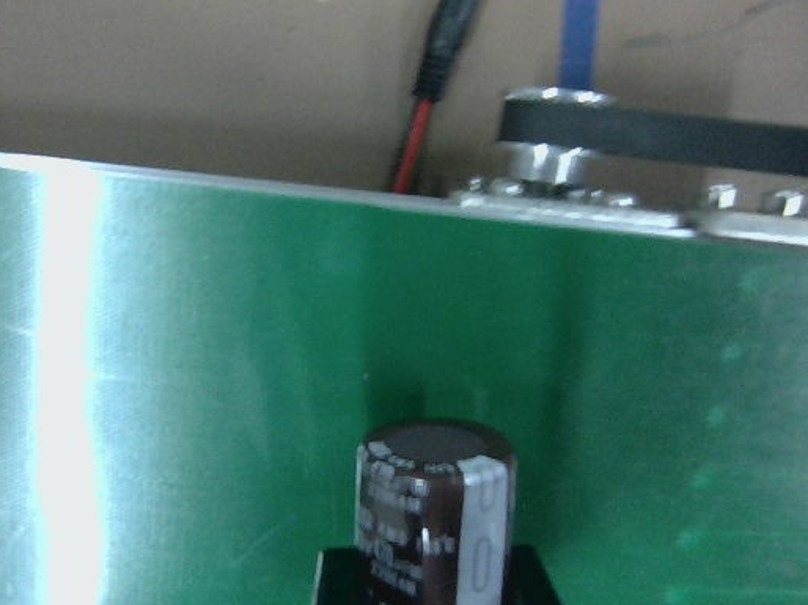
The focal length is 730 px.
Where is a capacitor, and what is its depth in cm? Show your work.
Position in the image: (434, 480)
Endpoints: (360, 559), (506, 561)
Size in the image = √((506 - 360)² + (561 - 559)²) = 146 px
True size ≈ 2.8 cm
Depth = focal length × true size / size in the image = 730 × 2.8 / 146 = 14.0 cm
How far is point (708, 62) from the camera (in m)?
0.209
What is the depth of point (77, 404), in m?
0.162
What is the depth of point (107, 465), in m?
0.165
